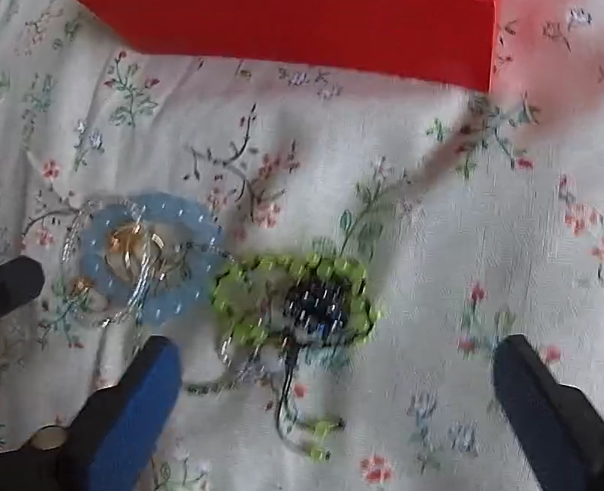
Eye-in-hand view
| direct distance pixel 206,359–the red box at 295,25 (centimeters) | 13.6 |
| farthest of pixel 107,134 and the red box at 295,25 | pixel 107,134 |
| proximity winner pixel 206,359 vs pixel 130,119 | pixel 206,359 |
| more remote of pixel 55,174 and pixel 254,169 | pixel 55,174 |
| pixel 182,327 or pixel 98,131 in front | pixel 182,327 |
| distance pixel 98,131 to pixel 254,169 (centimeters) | 9.8 |
